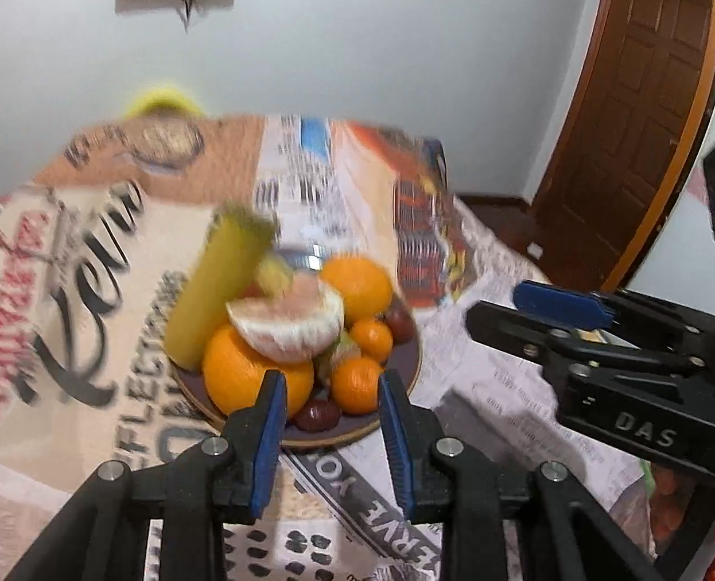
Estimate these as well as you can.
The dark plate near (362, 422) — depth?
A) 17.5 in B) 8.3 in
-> B
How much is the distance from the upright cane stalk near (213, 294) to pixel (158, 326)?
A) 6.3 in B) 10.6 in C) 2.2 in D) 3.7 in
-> D
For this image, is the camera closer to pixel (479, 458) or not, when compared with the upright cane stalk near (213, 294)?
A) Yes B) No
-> A
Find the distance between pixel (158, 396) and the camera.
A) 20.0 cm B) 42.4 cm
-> A
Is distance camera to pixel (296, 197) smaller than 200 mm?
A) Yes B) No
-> B
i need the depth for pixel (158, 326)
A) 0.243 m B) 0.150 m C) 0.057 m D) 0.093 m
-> A
